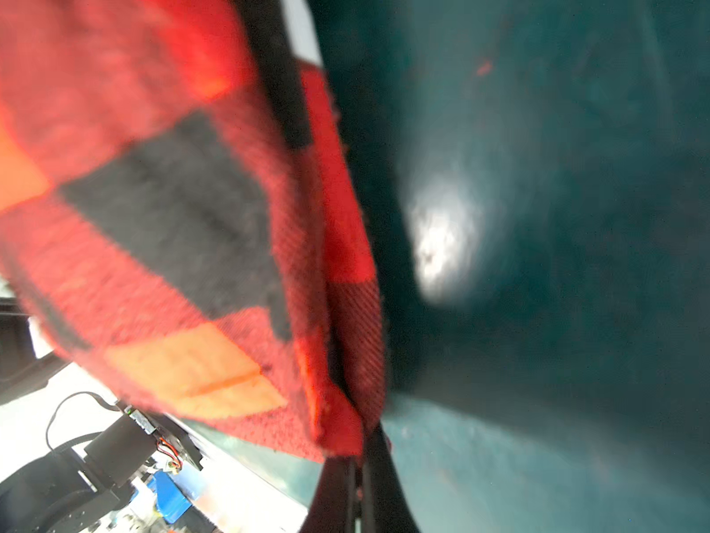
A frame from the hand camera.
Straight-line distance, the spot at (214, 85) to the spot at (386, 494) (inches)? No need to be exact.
3 inches
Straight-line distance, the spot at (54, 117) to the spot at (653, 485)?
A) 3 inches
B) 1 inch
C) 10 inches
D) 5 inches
D)
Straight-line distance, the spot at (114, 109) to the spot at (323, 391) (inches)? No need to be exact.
3 inches
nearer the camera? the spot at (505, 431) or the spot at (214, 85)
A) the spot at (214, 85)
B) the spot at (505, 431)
A)
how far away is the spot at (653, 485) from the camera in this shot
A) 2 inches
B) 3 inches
B)
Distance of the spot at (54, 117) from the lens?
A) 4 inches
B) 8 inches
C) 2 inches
C)
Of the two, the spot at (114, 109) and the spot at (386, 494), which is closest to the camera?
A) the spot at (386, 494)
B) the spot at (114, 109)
B)
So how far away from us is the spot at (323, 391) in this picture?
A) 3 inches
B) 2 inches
A)
